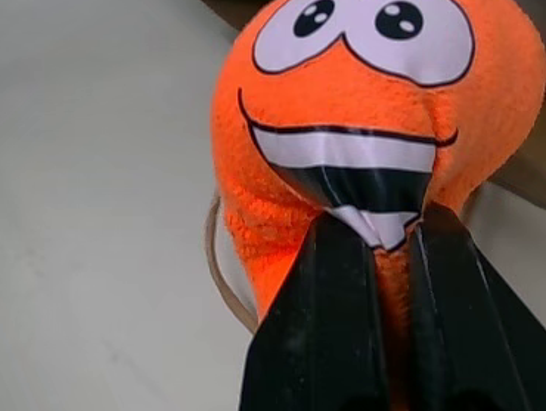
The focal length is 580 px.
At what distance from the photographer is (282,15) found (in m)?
0.095

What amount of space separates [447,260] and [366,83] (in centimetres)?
2.7

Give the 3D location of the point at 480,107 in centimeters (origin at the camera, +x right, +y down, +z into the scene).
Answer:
(3.1, -1.5, 8.4)

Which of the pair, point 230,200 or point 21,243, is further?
point 21,243

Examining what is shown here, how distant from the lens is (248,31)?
10.0 centimetres

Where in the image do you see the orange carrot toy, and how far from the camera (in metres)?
(375, 76), 0.080 metres

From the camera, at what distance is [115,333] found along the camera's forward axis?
0.676 feet

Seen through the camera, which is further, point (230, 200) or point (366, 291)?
point (230, 200)

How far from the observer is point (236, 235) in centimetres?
10.8

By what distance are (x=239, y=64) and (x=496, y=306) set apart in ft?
0.182

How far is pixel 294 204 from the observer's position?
0.302ft

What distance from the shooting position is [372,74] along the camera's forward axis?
0.263 ft

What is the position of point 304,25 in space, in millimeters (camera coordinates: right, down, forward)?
(5, -29, 91)

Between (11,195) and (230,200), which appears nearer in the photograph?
(230,200)

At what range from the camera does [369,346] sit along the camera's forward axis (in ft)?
0.209

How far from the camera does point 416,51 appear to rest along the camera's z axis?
0.081 metres

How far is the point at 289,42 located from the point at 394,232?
0.035 m
